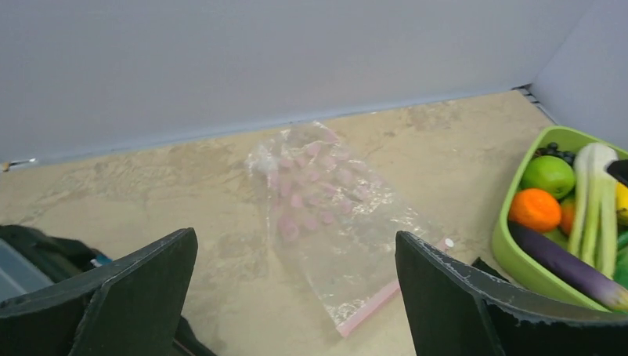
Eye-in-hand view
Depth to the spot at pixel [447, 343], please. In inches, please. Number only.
3.6
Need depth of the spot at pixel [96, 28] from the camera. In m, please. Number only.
0.466
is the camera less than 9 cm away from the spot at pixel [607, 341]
yes
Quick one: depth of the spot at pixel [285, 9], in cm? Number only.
53.1
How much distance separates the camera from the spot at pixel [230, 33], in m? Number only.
0.532
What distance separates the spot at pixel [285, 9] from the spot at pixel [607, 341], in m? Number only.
0.569
